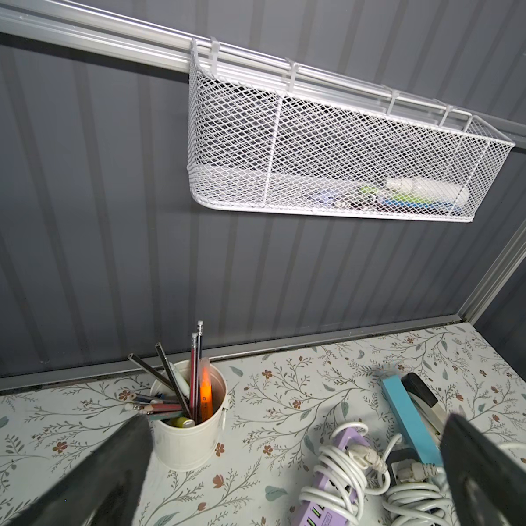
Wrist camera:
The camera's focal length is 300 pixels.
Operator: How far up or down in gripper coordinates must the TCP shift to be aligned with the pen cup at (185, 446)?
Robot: 0.276 m down.
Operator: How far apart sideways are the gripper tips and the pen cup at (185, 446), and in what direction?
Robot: 0.138 m to the left.
